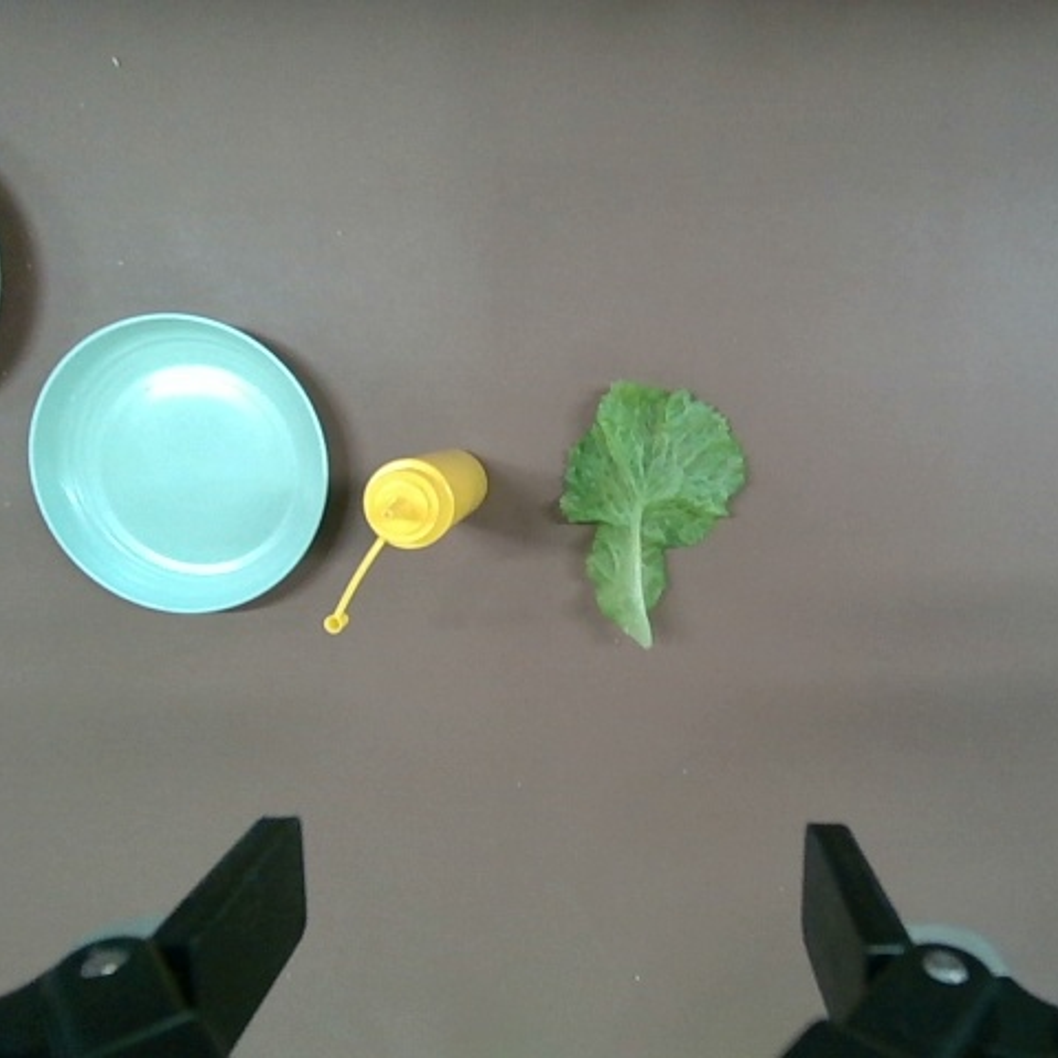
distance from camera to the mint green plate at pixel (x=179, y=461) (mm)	579
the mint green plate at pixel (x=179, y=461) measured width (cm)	20
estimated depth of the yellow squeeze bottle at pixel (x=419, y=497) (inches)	17
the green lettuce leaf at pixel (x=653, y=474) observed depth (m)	0.57
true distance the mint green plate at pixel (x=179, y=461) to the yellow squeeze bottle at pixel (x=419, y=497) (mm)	245
